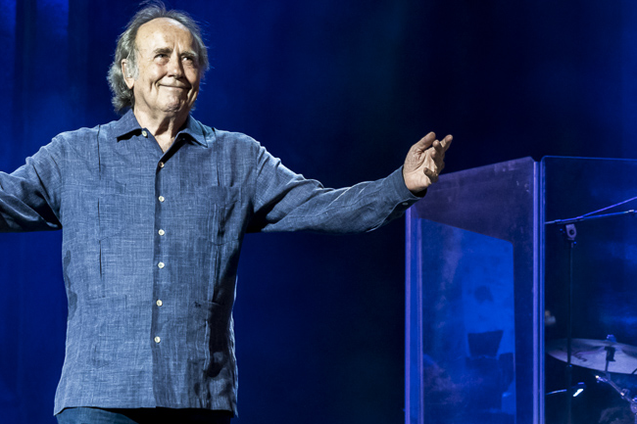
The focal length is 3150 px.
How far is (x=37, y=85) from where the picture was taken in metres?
16.5

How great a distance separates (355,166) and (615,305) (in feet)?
17.6

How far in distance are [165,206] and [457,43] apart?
10.7 meters

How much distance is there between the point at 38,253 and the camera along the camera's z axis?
53.5 feet

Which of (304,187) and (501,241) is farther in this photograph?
(501,241)

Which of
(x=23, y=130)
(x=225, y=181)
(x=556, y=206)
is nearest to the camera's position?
(x=225, y=181)

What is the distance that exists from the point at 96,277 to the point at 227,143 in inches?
18.1

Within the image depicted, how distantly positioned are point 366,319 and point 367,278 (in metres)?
0.24

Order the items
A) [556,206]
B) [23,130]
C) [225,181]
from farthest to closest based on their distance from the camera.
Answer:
[23,130] → [556,206] → [225,181]

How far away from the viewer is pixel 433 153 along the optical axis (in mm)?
6432

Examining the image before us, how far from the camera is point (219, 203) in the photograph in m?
6.70

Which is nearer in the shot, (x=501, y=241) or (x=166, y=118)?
(x=166, y=118)

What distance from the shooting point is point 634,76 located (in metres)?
16.9

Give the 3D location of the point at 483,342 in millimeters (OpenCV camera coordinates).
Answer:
(622, 491, 11899)

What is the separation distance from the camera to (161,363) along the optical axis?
6317mm

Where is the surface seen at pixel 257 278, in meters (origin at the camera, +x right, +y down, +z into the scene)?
(-0.33, 0.36, 17.17)

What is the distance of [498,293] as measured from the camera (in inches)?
467

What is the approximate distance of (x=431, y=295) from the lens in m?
12.2

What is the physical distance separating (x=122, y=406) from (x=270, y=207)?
0.73 m

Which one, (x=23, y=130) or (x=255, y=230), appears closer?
(x=255, y=230)

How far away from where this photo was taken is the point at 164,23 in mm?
6799

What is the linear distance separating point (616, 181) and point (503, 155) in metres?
5.17

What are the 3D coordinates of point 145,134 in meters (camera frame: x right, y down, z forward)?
(-0.37, -0.17, 6.81)
